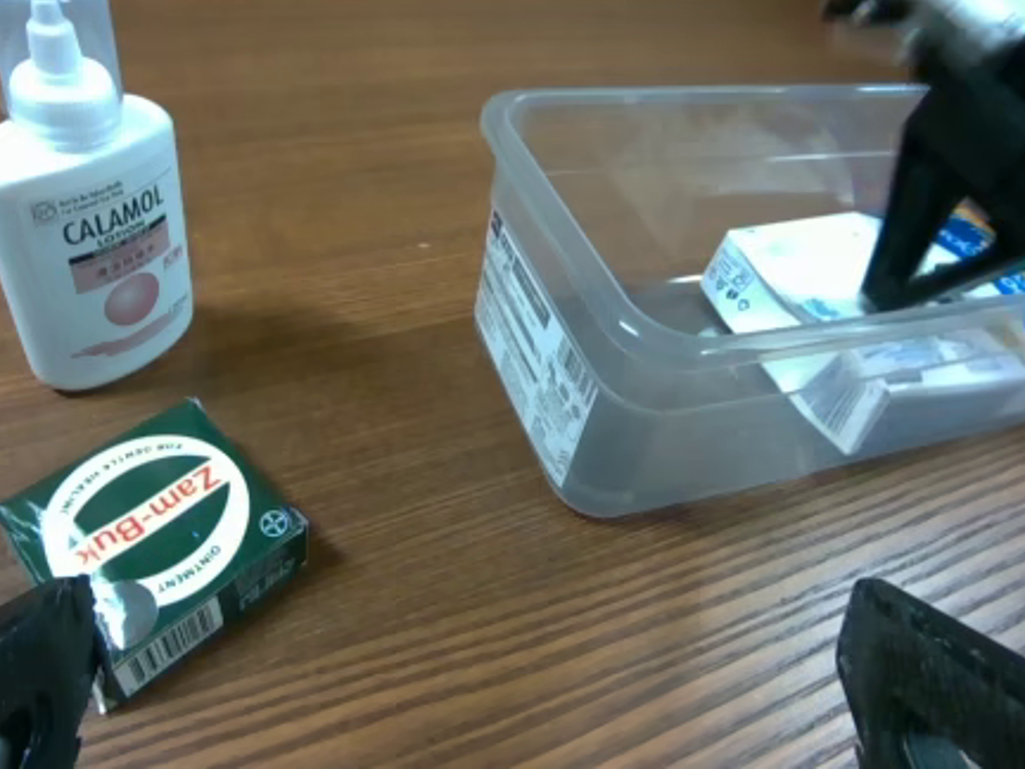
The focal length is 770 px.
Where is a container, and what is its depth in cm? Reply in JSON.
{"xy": [639, 172], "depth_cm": 31.3}
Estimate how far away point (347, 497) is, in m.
0.26
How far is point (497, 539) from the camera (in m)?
0.26
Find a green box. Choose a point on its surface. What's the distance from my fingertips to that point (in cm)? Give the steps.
Where the fingertips would meet: at (468, 617), depth: about 9.5 cm
Green box: at (157, 518), depth: about 21.5 cm
Ahead = object depth - fingertip depth = 21.5 - 9.5 = 12.0 cm
Right of the fingertips: about -8.8 cm
Down from the fingertips: about 1.5 cm
Straight-line distance = sqrt(ahead^2 + right^2 + down^2) = sqrt(12.0^2 + (-8.8)^2 + 1.5^2) = 15.0 cm
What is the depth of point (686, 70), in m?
0.56
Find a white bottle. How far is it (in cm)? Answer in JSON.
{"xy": [74, 186], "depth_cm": 21.7}
